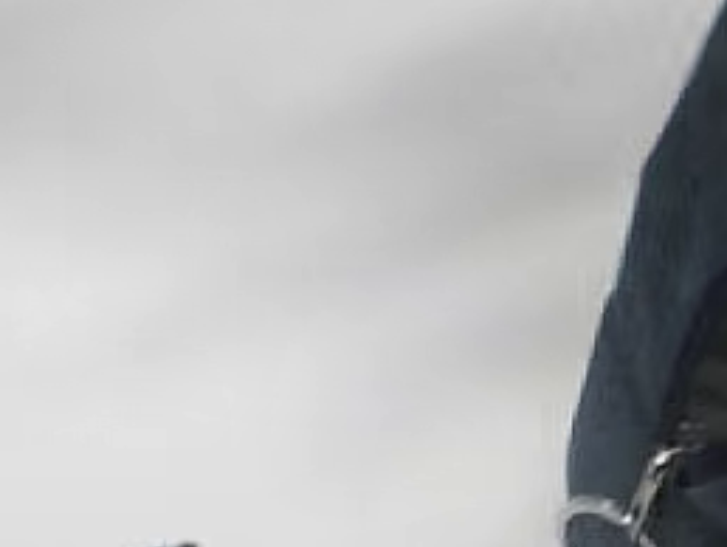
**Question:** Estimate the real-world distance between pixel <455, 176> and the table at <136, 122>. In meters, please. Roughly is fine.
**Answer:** roughly 0.10m

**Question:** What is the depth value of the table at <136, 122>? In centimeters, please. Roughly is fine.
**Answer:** roughly 46cm

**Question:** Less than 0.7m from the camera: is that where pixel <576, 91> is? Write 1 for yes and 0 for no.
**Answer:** 1

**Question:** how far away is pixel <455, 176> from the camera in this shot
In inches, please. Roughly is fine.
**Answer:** roughly 17in

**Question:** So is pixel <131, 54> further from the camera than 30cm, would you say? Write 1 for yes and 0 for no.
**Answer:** 1

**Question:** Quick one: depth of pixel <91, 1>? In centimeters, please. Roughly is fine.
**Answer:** roughly 50cm

